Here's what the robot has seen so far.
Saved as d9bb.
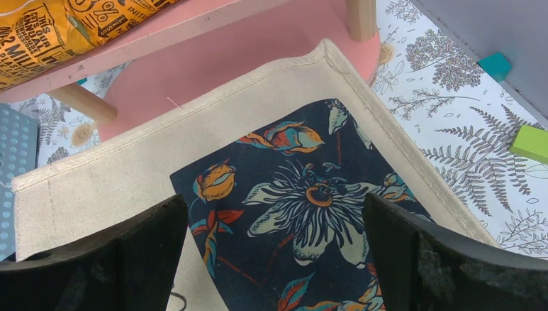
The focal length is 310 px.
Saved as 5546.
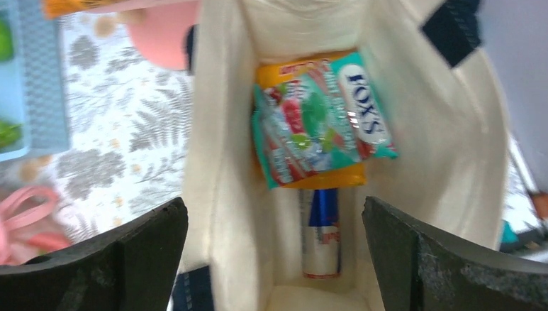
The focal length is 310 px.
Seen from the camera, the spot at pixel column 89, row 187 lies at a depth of 51.4 centimetres.
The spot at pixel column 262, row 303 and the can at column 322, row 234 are 14.1 centimetres apart.
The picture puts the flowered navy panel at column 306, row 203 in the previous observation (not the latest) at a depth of 18.1 centimetres.
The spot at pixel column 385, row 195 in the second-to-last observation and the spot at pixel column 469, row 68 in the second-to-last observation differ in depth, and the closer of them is the spot at pixel column 385, row 195 in the second-to-last observation.
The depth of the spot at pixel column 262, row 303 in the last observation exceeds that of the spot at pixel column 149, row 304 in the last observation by 22.9 centimetres.
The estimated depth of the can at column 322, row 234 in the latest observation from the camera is 43.4 centimetres.
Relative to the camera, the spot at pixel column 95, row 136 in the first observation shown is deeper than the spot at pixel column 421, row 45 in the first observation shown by 11.5 centimetres.
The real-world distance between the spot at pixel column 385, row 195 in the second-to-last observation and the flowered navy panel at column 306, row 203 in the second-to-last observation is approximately 4.8 centimetres.
